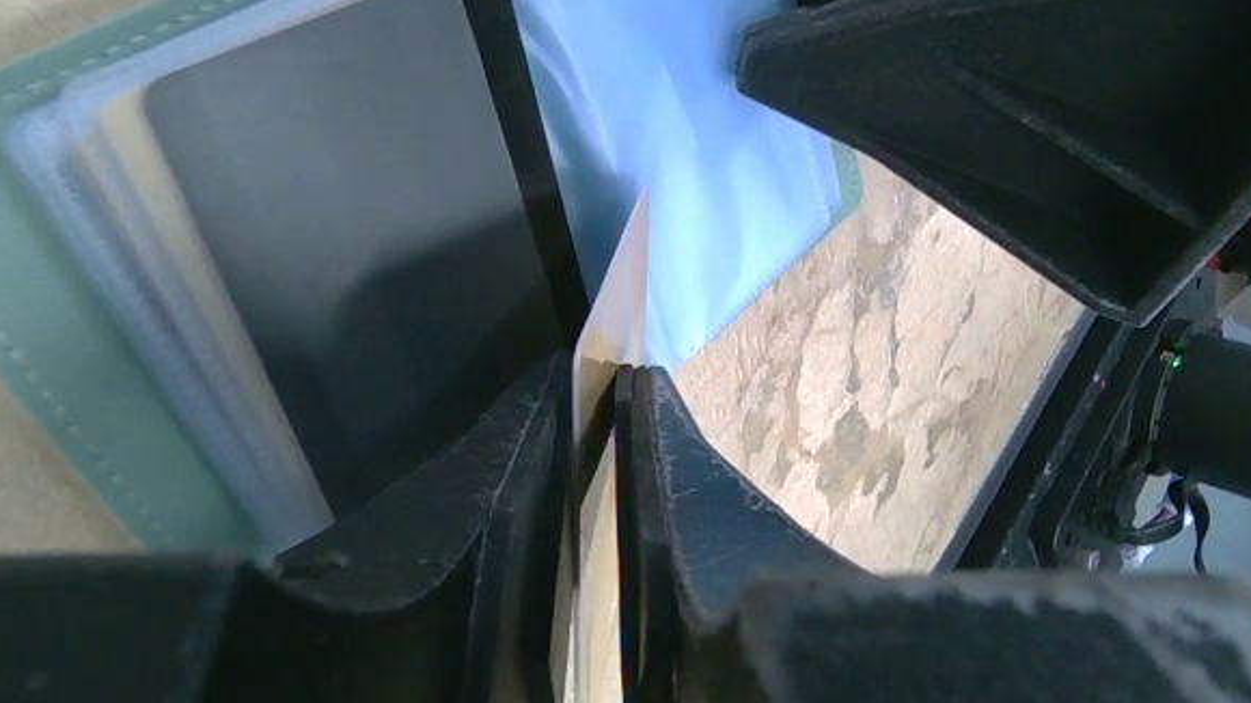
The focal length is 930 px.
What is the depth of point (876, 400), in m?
0.263
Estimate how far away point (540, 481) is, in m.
0.097
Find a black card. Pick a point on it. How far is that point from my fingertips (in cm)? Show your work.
Where the fingertips would meet: pixel (600, 378), depth ≈ 14.8 cm
Black card: pixel (350, 134), depth ≈ 13.5 cm
Forward = object depth − fingertip depth = 13.5 − 14.8 = -1.3 cm
Right of the fingertips ≈ -3.6 cm
Down from the fingertips ≈ -3.7 cm
Straight-line distance = √(forward² + right² + down²) = √((-1.3)² + (-3.6)² + (-3.7)²) = 5.3 cm
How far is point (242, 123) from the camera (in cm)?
12.4
